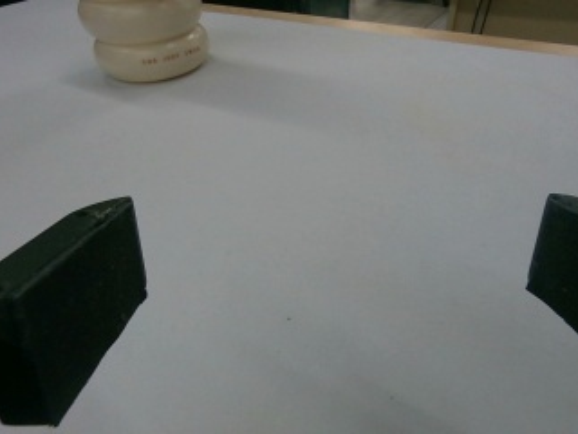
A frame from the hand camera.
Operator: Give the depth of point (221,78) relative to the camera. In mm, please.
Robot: 352
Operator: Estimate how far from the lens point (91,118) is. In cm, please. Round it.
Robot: 31
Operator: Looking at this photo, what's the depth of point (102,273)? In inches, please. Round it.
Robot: 3
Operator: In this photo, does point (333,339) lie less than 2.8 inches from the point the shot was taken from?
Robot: No
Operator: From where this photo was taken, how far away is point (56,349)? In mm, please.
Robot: 64
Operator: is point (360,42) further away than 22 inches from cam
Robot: No
